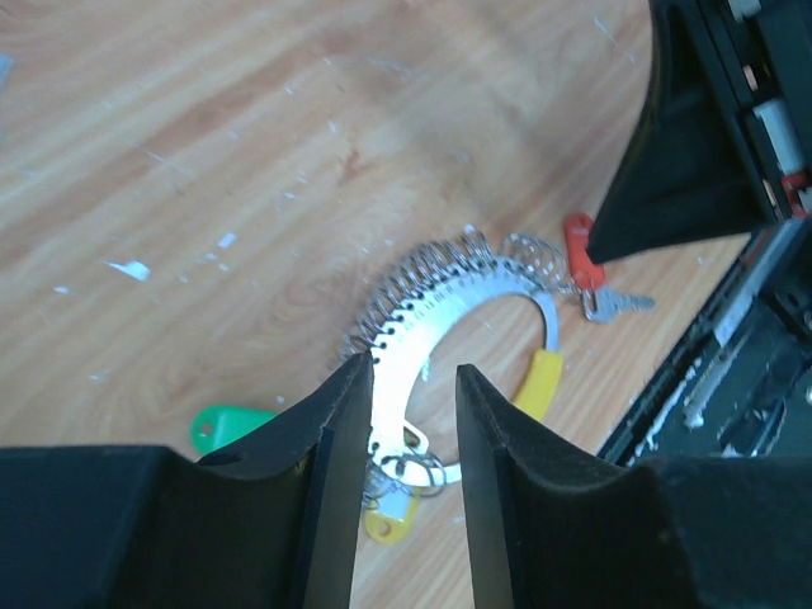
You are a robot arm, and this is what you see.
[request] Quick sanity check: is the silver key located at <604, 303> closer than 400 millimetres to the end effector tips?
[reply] yes
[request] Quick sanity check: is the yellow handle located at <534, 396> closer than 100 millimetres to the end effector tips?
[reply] no
